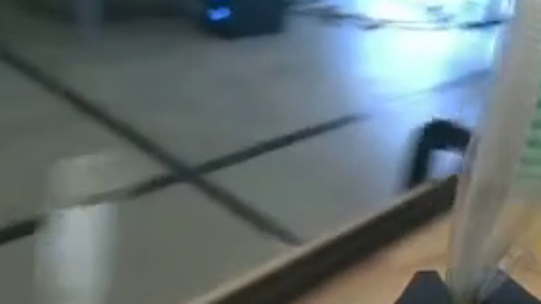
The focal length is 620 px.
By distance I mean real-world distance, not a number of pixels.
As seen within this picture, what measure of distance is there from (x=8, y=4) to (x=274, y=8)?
1554 millimetres

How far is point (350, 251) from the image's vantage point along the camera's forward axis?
1.562 ft

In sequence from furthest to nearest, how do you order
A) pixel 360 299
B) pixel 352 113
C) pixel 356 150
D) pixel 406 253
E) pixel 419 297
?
pixel 352 113 > pixel 356 150 > pixel 406 253 > pixel 360 299 > pixel 419 297

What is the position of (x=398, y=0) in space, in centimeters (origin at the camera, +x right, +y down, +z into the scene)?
(101.9, -119.4, 486.7)

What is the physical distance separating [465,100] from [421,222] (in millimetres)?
2976

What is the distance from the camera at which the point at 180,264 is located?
1938 mm

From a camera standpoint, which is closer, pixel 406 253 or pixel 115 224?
pixel 406 253

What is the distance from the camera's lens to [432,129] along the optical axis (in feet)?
2.086

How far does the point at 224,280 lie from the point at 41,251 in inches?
21.42

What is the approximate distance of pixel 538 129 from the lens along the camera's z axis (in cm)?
10.1

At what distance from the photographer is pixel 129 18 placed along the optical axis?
4.111 m

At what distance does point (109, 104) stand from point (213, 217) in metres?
1.027

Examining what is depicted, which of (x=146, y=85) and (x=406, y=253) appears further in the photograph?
(x=146, y=85)

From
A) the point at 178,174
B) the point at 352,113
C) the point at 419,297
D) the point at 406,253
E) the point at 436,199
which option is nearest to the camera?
the point at 419,297

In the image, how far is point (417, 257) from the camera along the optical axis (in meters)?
0.488

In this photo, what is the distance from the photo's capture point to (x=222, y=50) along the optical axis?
373.1 cm

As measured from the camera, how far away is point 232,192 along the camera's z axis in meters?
2.323

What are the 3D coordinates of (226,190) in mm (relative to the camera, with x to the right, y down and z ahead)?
(-146, 142, 2334)

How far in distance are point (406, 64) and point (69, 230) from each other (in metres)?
2.377

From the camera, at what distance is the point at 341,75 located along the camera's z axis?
3525mm

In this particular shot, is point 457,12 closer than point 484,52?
No

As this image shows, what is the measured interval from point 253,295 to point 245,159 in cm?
214.6

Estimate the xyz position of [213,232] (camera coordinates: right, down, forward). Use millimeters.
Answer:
(-175, 264, 2090)
